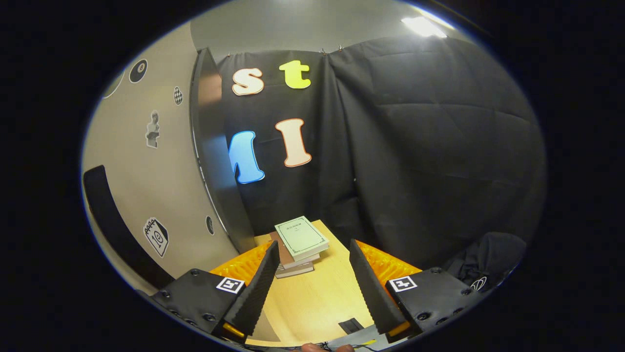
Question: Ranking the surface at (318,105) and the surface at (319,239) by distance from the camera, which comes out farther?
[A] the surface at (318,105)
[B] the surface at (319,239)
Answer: A

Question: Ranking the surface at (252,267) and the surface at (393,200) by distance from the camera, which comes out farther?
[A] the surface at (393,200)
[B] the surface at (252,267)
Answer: A

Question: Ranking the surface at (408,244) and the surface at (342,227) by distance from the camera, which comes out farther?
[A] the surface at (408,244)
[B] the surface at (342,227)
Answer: B

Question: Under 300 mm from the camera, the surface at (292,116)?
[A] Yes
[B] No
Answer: B

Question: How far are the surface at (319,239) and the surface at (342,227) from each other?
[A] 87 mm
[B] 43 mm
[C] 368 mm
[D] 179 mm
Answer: C

